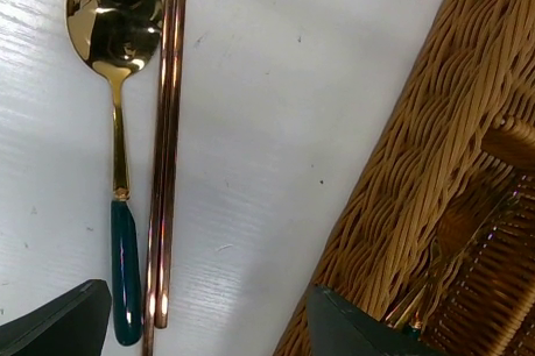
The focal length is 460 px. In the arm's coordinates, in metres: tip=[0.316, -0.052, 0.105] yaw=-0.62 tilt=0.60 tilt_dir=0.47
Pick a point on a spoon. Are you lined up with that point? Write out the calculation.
Spoon: at (114, 5)
Going straight down, the gripper lands at: (157, 214)
Error right in the image ≈ -0.016 m
Error up in the image ≈ 0.092 m
Image right, in the arm's axes = (cos(yaw), sin(yaw)) = (cos(-0.62), sin(-0.62)) = (0.814, -0.581)
Image up, in the arm's axes = (-sin(yaw), cos(yaw)) = (0.581, 0.814)
Move = error right × image right + error up × image up = -0.016 × (0.814, -0.581) + 0.092 × (0.581, 0.814) = (0.040, 0.084) m
Target = tip + move = (0.316, -0.052) + (0.040, 0.084) = (0.356, 0.032) m
Length of the move = √(0.040² + 0.084²) = 0.093 m
Lined up (within 0.02 m)? 0.093 ≥ 0.02, so no
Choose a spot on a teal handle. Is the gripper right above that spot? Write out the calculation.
Teal handle: at (125, 261)
Going straight down, the gripper lands at: (157, 214)
Error right in the image ≈ -0.018 m
Error up in the image ≈ -0.021 m
Image right, in the arm's axes = (cos(yaw), sin(yaw)) = (cos(-0.62), sin(-0.62)) = (0.814, -0.581)
Image up, in the arm's axes = (-sin(yaw), cos(yaw)) = (0.581, 0.814)
Move = error right × image right + error up × image up = -0.018 × (0.814, -0.581) + (-0.021) × (0.581, 0.814) = (-0.027, -0.007) m
Target = tip + move = (0.316, -0.052) + (-0.027, -0.007) = (0.289, -0.059) m
Length of the move = √((-0.027)² + (-0.007)²) = 0.028 m
Lined up (within 0.02 m)? 0.028 ≥ 0.02, so no
